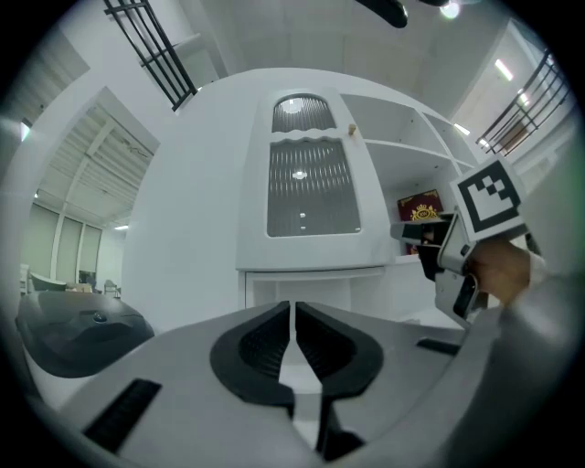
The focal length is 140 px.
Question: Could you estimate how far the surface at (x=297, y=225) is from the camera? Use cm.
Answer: about 26.0 cm

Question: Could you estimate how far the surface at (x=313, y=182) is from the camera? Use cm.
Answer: about 28.1 cm

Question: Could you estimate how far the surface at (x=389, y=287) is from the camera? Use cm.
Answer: about 22.9 cm

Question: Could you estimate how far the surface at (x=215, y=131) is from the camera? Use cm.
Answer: about 72.6 cm

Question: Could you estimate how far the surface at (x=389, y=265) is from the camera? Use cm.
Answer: about 23.1 cm

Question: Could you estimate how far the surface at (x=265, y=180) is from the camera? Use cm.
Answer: about 28.6 cm

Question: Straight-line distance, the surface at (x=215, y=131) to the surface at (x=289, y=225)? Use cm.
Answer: about 95.8 cm

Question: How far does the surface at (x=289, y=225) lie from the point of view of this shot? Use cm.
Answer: about 26.2 cm

